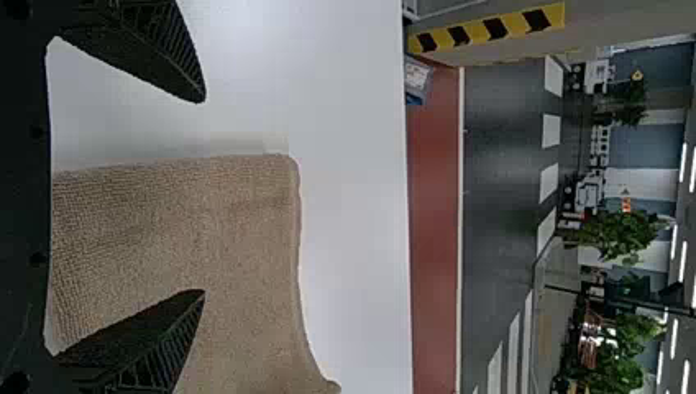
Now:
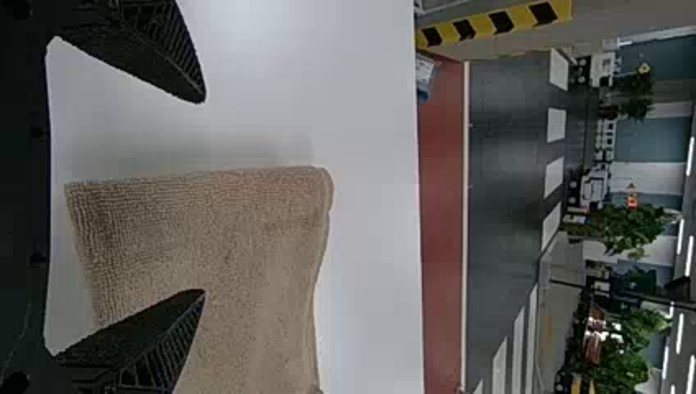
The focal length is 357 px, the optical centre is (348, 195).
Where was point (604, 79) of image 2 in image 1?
[598, 86]
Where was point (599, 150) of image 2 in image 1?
[594, 156]
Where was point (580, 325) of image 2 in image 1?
[575, 331]
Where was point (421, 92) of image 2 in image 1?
[415, 98]
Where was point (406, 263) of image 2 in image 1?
[394, 270]
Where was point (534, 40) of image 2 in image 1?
[528, 46]
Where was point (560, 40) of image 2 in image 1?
[555, 46]
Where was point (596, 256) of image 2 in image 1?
[591, 262]
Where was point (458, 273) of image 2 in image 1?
[453, 278]
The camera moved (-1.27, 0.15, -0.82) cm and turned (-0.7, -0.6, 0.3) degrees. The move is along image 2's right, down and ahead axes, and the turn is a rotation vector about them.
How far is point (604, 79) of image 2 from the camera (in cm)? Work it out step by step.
Same point in image 1: (598, 86)
Lens distortion: small
Without the rotation = (598, 86) rotated by (0.7, 0.6, -0.3) degrees = (604, 79)
Shift in x = 604 − 604 = 0 px, too small to triangulate
Depth ≈ 794.2 cm
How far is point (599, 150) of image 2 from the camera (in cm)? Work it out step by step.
Same point in image 1: (594, 156)
Lens distortion: small
Without the rotation = (594, 156) rotated by (0.7, 0.6, -0.3) degrees = (600, 150)
Shift in x = 600 − 599 = 1 px, too small to triangulate
Depth ≈ 1215.4 cm
